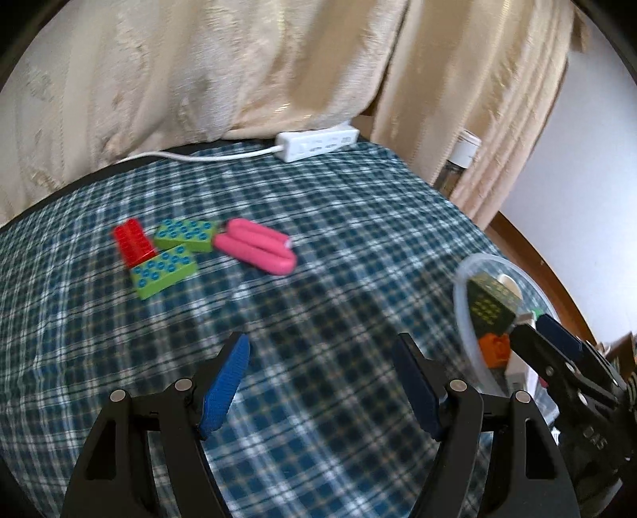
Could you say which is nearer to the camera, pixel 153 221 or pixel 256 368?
pixel 256 368

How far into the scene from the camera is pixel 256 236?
21.8cm

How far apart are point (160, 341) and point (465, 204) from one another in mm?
1350

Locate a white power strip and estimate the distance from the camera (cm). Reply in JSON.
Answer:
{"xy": [319, 146], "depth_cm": 38.4}

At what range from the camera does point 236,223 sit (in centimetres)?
22.4

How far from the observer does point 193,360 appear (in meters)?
0.154

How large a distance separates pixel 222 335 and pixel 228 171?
9.70 inches

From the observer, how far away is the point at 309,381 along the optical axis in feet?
0.542

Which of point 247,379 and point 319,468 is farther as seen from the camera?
point 247,379

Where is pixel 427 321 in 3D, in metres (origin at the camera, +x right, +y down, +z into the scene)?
(0.104, 0.049, 0.219)

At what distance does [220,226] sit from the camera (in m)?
0.243

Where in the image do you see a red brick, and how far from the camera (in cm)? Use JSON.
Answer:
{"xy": [131, 241], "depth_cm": 18.2}

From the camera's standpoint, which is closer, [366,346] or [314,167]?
[366,346]

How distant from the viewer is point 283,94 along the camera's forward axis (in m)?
0.354

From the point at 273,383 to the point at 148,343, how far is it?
0.102 m

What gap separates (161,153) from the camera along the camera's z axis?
1.010 ft

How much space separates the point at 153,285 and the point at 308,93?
366 millimetres

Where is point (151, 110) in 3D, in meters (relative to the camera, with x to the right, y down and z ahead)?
(-0.249, -0.236, 0.241)

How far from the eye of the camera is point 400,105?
472mm
